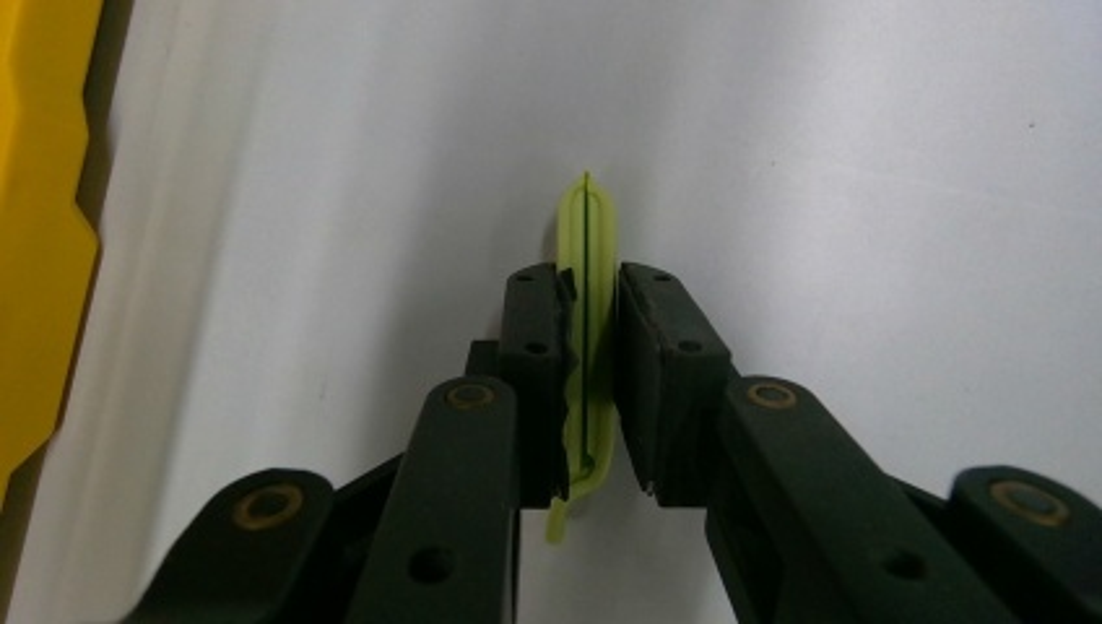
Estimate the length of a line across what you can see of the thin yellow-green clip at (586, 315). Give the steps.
True span: about 5.5 cm
Opposite edges: (580, 496), (591, 179)
Span in the image = sqrt((591 - 580)^2 + (496 - 179)^2) = 317 px
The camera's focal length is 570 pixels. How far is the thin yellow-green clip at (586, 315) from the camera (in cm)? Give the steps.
Depth = focal length * true span / span in the image = 570 * 5.5 / 317 = 9.9 cm
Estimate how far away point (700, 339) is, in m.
0.073
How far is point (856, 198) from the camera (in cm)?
10.4
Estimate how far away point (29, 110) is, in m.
0.117
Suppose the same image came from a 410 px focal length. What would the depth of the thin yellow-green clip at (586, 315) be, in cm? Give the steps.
Depth = focal length * true span / span in the image = 410 * 5.5 / 317 = 7.1 cm
